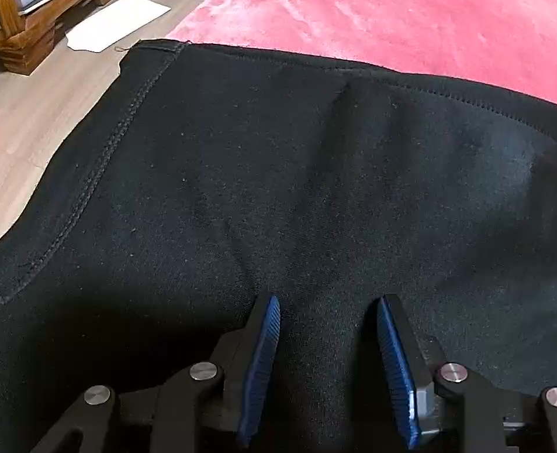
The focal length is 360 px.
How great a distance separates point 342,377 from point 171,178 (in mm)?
90

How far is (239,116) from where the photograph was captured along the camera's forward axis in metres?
0.142

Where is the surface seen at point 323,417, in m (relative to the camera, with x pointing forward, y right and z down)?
(0.100, 0.012, 0.059)

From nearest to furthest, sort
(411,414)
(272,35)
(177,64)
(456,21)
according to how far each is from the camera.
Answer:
(411,414)
(177,64)
(272,35)
(456,21)

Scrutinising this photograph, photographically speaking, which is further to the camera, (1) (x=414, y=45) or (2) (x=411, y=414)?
(1) (x=414, y=45)

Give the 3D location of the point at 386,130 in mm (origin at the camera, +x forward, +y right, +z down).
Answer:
(141, 45, -40)

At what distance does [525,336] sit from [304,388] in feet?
0.279

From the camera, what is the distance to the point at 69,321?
0.102 meters

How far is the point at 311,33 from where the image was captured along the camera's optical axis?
0.707ft

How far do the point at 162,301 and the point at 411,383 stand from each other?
78 mm

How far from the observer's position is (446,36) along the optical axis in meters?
0.230

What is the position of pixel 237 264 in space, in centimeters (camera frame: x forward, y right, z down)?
(11.7, -1.4, 1.3)

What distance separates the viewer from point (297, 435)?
97 millimetres

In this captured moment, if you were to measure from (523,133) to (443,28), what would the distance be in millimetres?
148

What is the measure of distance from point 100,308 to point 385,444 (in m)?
0.100

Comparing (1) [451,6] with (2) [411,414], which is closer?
(2) [411,414]

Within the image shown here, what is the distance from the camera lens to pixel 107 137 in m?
0.131

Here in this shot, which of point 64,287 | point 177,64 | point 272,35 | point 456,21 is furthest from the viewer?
point 456,21

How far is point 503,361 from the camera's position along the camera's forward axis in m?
0.105

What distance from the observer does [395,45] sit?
0.711 feet

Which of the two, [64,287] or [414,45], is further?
[414,45]

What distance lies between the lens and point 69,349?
100 millimetres

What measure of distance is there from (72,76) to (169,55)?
895 mm
